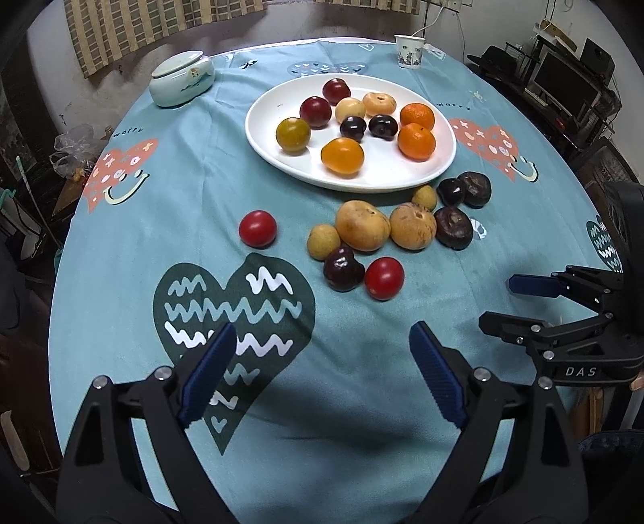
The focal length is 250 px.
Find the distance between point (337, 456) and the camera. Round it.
13 cm
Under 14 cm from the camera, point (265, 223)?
No
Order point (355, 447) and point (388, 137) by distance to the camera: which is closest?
Point (355, 447)
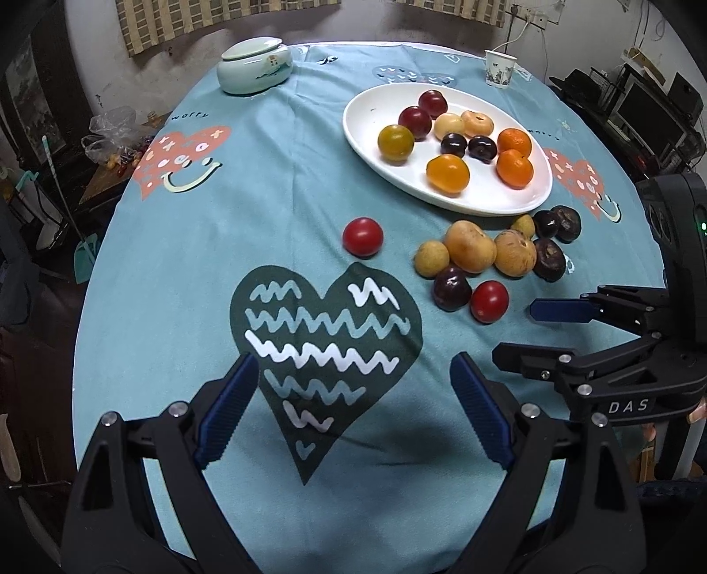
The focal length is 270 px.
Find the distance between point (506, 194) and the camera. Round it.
25 cm
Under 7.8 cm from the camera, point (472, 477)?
No
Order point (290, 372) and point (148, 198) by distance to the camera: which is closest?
Point (290, 372)
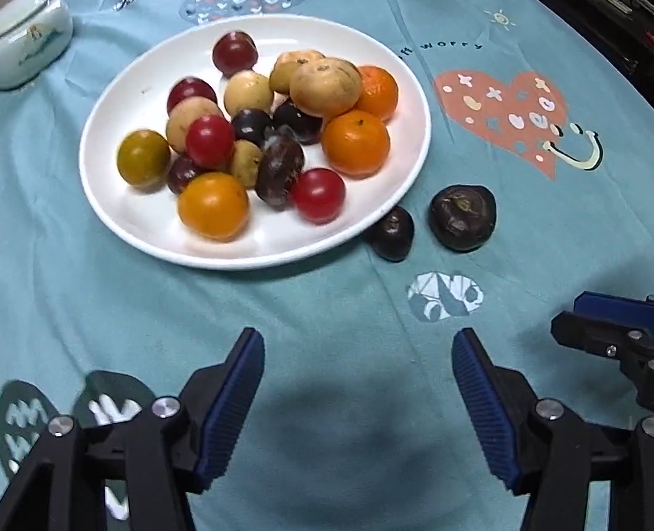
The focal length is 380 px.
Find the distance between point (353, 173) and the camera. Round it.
24 cm
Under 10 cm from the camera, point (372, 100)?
No
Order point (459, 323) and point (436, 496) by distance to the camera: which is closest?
Point (436, 496)
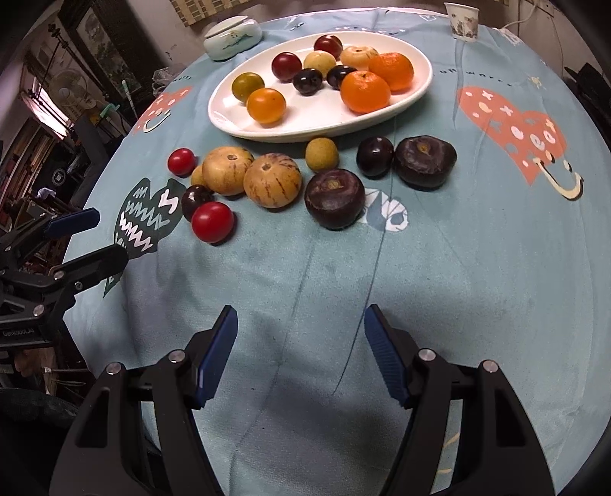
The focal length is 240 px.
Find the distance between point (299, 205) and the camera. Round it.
17 cm
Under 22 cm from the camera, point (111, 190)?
No
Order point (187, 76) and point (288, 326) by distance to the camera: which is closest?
Point (288, 326)
